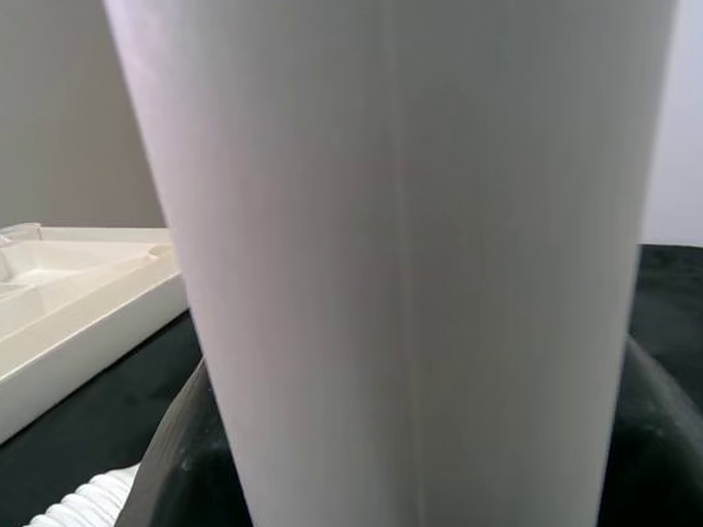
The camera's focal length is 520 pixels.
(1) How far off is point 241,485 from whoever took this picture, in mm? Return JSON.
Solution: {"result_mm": 61}
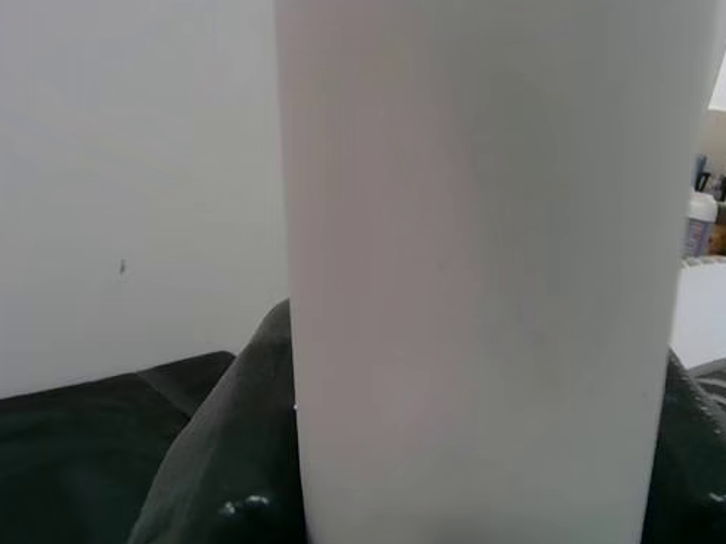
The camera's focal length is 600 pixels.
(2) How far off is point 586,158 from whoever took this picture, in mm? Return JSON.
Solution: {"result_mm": 54}
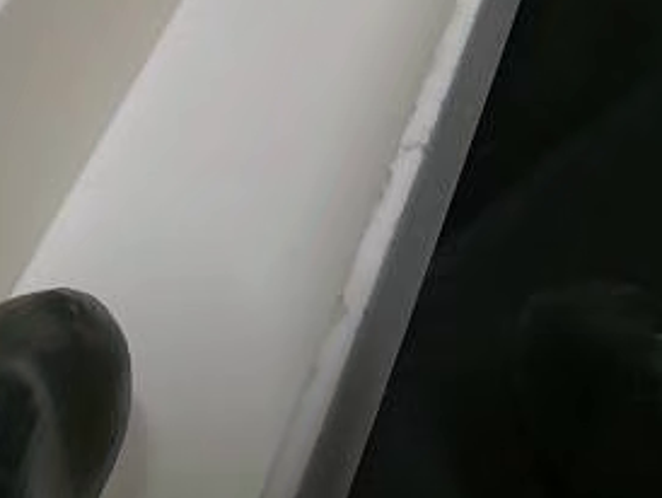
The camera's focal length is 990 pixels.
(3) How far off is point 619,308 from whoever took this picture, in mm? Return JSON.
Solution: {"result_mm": 94}
